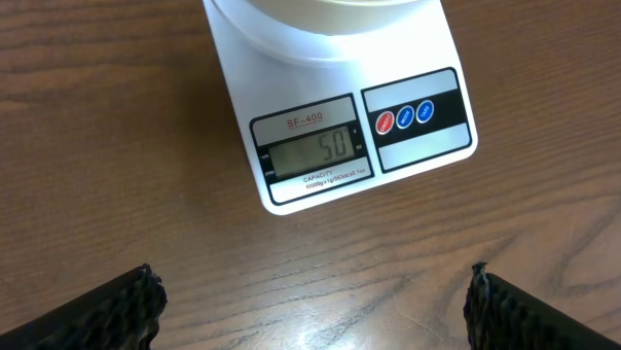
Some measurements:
Please report the distance between the lens and the spot at (470, 232).
Answer: 233 mm
please estimate depth for the spot at (353, 226)
Answer: 225 mm
Has the spot at (279, 65) got more than 110 mm of space between it and the camera?
Answer: Yes
How far into the scene is the spot at (307, 149), counting from the camera?
Answer: 207 mm
depth from camera for the spot at (349, 50)
Answer: 201 mm
the depth at the spot at (591, 130)?
Answer: 249 mm
